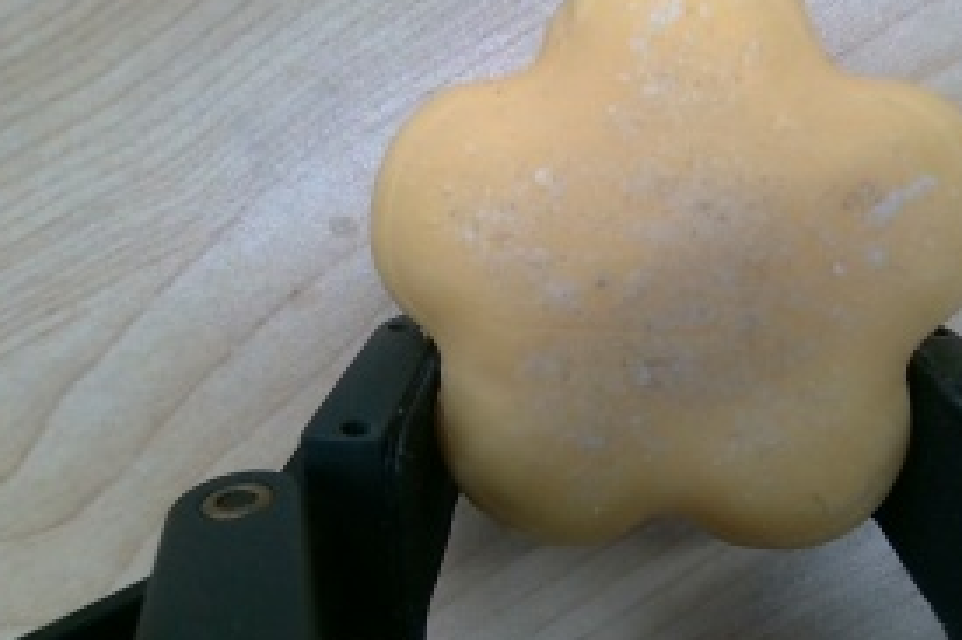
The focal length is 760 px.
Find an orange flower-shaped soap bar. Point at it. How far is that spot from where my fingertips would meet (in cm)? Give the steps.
Where the fingertips would meet: pixel (648, 367), depth ~ 11.2 cm
Orange flower-shaped soap bar: pixel (687, 215), depth ~ 6.3 cm
Forward = object depth - fingertip depth = 6.3 - 11.2 = -4.9 cm
Right of the fingertips ~ -0.1 cm
Down from the fingertips ~ -1.3 cm
Total distance = sqrt(forward**2 + right**2 + down**2) = sqrt((-4.9)**2 + (-0.1)**2 + (-1.3)**2) = 5.1 cm
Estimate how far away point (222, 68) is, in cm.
10.3
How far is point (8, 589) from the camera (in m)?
0.12
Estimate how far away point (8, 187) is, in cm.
10.8
